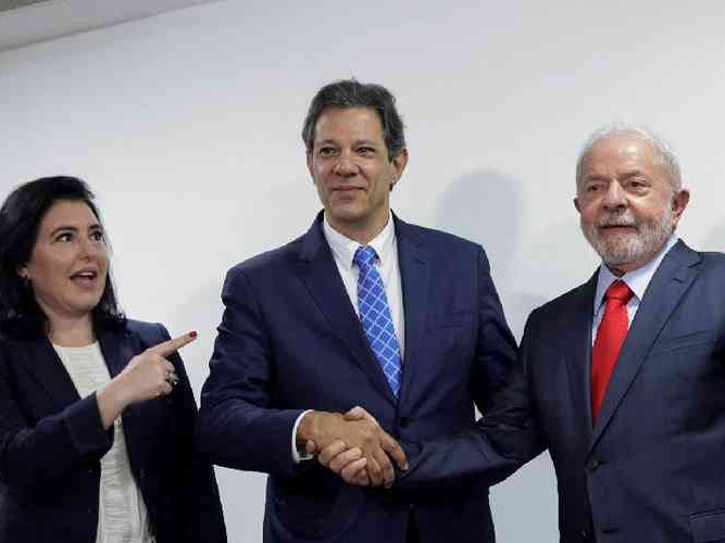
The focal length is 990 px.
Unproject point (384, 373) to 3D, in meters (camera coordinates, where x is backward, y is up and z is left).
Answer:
(-2.25, -0.23, -0.05)

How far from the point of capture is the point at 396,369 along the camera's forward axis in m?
2.27

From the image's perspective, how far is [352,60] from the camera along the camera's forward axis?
10.6 feet

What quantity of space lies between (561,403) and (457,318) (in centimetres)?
35

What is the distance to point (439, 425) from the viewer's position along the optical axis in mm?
2268

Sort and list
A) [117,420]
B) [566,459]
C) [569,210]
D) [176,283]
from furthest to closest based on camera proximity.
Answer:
[176,283], [569,210], [117,420], [566,459]

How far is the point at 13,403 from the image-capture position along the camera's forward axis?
7.71 ft

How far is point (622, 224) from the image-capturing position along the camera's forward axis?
6.79 ft

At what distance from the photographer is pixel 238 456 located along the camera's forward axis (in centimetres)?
221

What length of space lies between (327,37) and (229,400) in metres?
1.49

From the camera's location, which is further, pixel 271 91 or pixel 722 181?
pixel 271 91

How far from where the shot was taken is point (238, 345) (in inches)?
90.9

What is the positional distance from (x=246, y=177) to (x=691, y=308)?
181 cm

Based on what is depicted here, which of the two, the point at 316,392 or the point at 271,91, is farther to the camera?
the point at 271,91

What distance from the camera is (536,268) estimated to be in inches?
117

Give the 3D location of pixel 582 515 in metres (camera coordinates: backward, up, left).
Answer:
(-2.01, -0.50, -0.45)

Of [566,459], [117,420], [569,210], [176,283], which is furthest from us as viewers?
[176,283]

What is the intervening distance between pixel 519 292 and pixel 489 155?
43 cm

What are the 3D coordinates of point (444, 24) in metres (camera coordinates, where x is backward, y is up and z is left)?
(-3.09, 0.77, -0.25)

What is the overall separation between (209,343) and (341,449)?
1430mm

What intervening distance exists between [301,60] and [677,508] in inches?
79.1

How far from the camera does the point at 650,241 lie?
2.07 meters
